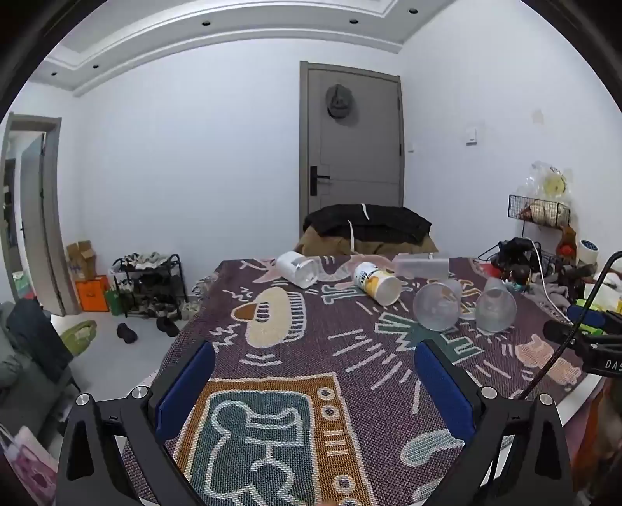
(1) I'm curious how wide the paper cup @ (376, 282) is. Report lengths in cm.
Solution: 6.2 cm.
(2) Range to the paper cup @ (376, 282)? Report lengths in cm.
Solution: 46.5 cm.
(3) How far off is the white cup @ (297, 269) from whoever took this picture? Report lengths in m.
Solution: 0.537 m.
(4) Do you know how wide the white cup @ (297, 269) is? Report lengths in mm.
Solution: 69 mm.
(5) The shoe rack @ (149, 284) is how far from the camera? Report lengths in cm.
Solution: 163.3 cm.
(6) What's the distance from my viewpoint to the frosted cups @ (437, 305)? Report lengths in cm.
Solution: 37.9 cm.
